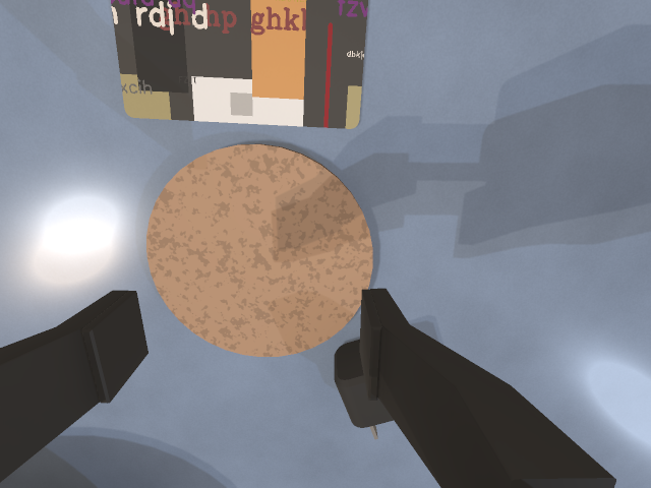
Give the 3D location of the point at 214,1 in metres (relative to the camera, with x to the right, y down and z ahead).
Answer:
(-0.037, -0.081, 0.114)

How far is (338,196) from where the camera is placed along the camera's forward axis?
0.429ft

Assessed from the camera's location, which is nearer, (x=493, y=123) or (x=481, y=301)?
(x=493, y=123)

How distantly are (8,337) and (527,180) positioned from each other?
0.772 ft

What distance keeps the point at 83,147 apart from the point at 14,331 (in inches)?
3.77

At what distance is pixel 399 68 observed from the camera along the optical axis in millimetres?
120

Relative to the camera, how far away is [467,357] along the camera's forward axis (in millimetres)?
157

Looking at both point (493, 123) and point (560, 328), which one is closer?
point (493, 123)

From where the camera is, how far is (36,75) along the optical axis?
123 mm

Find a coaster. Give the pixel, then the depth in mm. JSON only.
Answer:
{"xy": [259, 250], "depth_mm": 138}

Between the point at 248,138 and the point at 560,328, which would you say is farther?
the point at 560,328

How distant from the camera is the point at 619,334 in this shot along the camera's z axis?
15.3cm

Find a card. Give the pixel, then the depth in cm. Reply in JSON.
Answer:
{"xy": [242, 60], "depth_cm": 11.9}

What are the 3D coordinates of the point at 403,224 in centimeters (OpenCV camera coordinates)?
(3.1, -0.8, 13.8)

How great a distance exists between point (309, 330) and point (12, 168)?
0.441 ft

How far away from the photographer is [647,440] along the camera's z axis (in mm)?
171

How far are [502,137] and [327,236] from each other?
0.075 meters

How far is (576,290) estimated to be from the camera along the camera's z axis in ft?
0.479

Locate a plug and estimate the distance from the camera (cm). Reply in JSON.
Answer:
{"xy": [356, 389], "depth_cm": 13.1}

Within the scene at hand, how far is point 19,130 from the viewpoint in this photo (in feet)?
0.422
